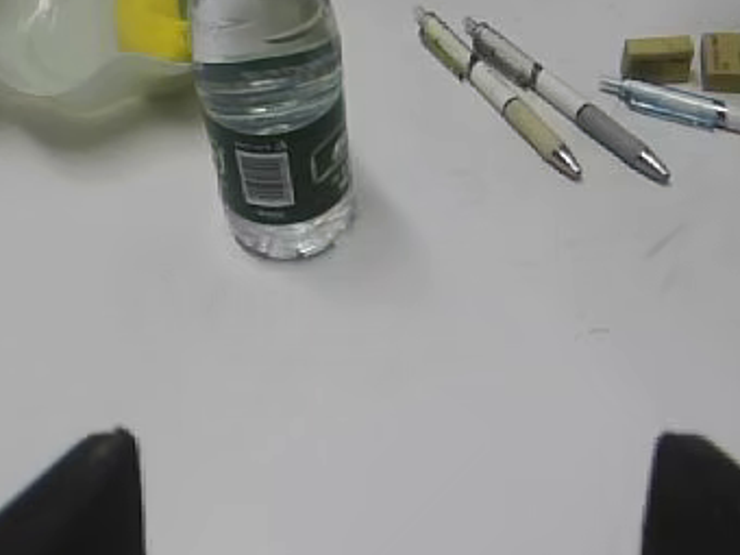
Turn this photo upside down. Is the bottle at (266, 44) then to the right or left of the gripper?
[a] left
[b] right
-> b
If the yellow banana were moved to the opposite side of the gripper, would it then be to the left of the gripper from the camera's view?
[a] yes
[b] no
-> b
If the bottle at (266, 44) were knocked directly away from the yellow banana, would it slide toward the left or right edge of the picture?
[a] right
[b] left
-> a
